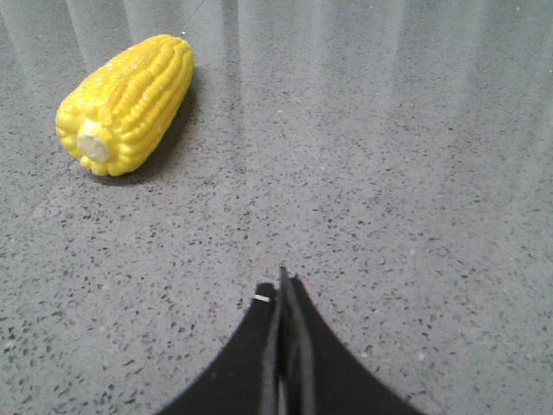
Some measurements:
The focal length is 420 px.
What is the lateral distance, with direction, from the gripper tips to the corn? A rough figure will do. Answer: Left 8 centimetres
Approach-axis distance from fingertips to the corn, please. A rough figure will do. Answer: 13 centimetres
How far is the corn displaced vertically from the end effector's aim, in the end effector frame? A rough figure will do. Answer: Up 4 centimetres
